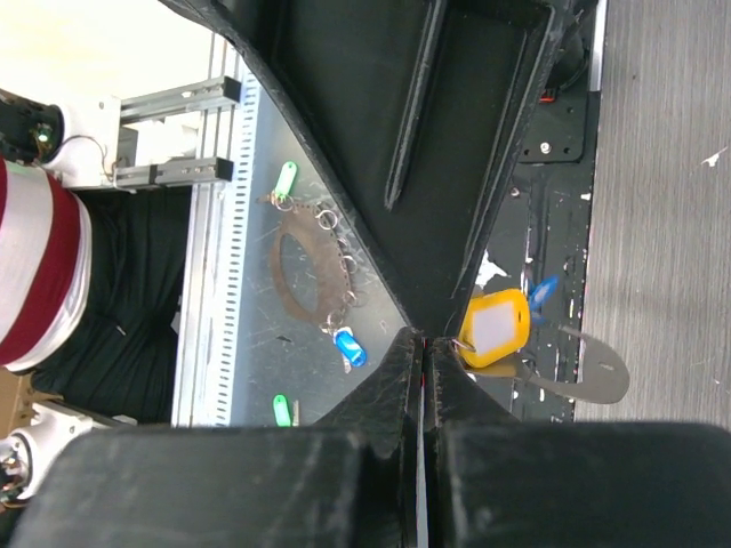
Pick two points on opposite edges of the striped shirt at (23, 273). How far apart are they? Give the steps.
True span ≈ 33.4 cm
Opposite edges: (23, 167), (23, 369)
Span in the image = 369 - 167 = 202 px
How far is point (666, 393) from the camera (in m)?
0.434
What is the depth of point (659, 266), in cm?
44.1
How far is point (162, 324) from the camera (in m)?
0.874
